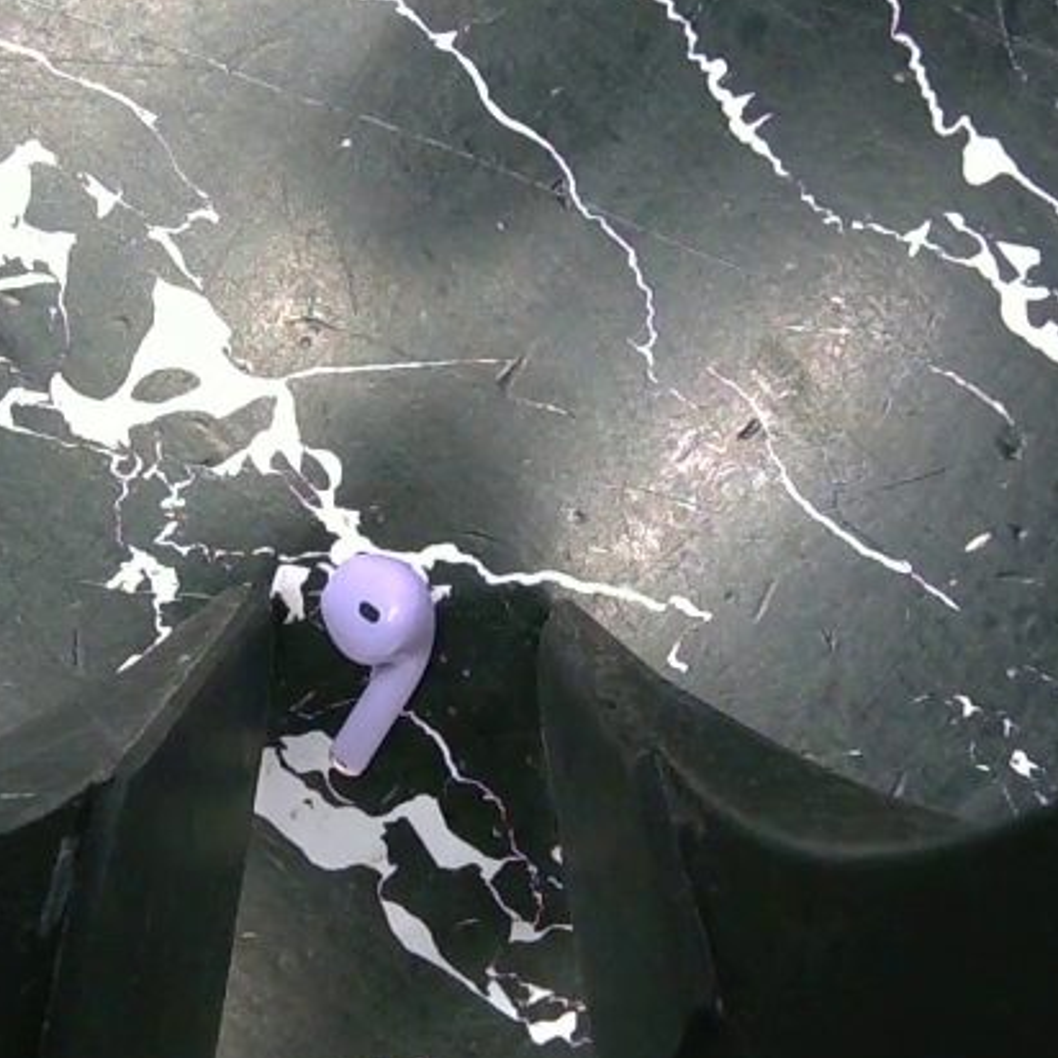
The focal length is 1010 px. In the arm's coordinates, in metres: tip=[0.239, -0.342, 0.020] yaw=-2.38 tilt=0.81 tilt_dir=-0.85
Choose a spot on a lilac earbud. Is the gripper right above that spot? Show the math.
Lilac earbud: pixel (376, 602)
Going straight down, the gripper lands at: (400, 615)
Offset right in the image ≈ -0.004 m
Offset up in the image ≈ 0.003 m
Image right, in the arm's axes = (cos(yaw), sin(yaw)) = (cos(-2.38), sin(-2.38)) = (-0.724, -0.690)
Image up, in the arm's axes = (-sin(yaw), cos(yaw)) = (0.690, -0.724)
Move = offset right * image right + offset up * image up = -0.004 * (-0.724, -0.690) + 0.003 * (0.690, -0.724) = (0.005, 0.001) m
New position = tip + move = (0.239, -0.342) + (0.005, 0.001) = (0.244, -0.341) m
Distance to move = sqrt(0.005^2 + 0.001^2) = 0.005 m
Lined up (within 0.02 m)? 0.005 < 0.02, so yes
